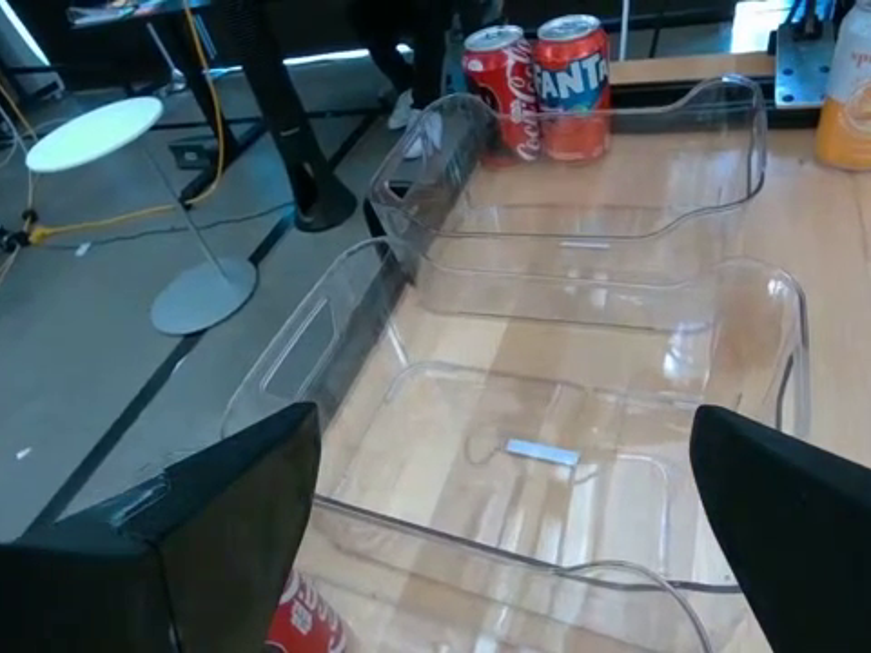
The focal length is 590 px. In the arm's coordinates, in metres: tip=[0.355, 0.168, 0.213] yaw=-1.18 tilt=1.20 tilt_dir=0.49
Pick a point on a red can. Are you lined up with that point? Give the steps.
Red can: at (302, 615)
Where the gripper would land if it went straight down: below the picture
Gap right in the picture ≈ -0.105 m
Gap up in the picture ≈ 0.036 m
Picture right, in the arm's axes = (cos(yaw), sin(yaw)) = (cos(-1.18), sin(-1.18)) = (0.381, -0.925)
Picture up, in the arm's axes = (-sin(yaw), cos(yaw)) = (0.925, 0.381)
Move = gap right · picture right + gap up · picture up = -0.105 · (0.381, -0.925) + 0.036 · (0.925, 0.381) = (-0.007, 0.111) m
Goal = tip + move = (0.355, 0.168) + (-0.007, 0.111) = (0.348, 0.279) m
Length of the move = √((-0.007)² + 0.111²) = 0.111 m
Lined up (within 0.02 m)? 0.111 ≥ 0.02, so no
